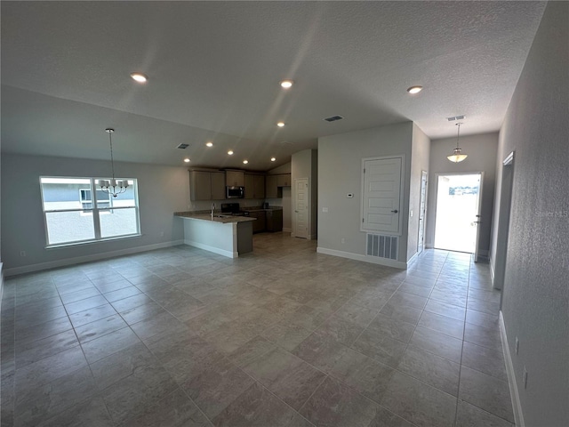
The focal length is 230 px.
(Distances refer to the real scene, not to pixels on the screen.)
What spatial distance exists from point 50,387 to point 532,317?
12.3 ft

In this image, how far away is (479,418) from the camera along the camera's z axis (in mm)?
1640

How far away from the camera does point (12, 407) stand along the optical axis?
5.81 feet

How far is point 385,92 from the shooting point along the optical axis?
3.10m

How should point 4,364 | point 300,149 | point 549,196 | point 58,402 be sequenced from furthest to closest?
1. point 300,149
2. point 4,364
3. point 58,402
4. point 549,196

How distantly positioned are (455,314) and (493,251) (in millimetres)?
2246

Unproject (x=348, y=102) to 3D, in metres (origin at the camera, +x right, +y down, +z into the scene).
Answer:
(0.97, -1.67, 3.50)

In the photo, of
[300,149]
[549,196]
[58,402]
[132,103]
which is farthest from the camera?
[300,149]

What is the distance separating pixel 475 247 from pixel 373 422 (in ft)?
18.0

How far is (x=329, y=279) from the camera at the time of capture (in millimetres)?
4230

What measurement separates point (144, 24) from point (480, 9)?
252 centimetres

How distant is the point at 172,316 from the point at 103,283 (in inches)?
86.2

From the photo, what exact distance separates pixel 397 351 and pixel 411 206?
3233 mm

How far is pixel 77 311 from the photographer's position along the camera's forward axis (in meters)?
3.24

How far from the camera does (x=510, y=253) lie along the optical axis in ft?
8.46

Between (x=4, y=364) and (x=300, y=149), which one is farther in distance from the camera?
(x=300, y=149)

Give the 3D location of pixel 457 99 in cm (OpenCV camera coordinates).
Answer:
(247, -163, 332)

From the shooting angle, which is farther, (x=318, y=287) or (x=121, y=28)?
(x=318, y=287)

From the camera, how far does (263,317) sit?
301 cm

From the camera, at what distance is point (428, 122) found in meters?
4.48

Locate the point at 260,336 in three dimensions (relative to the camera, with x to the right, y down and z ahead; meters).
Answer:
(-0.27, 1.38, 2.61)

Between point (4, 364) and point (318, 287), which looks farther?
point (318, 287)

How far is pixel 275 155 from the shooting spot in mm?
7949
